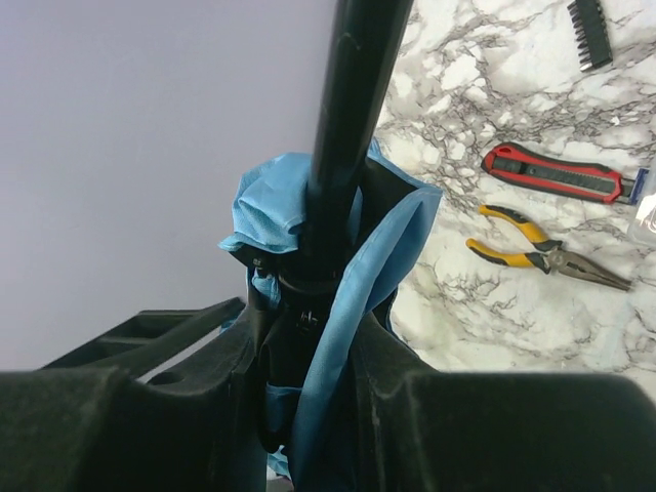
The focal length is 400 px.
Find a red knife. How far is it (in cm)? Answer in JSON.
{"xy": [555, 173], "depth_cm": 37.7}
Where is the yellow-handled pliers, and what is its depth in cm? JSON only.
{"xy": [543, 246], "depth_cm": 38.5}
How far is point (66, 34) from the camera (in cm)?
54.4
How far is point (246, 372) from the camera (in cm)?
7.7
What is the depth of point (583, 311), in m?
0.364
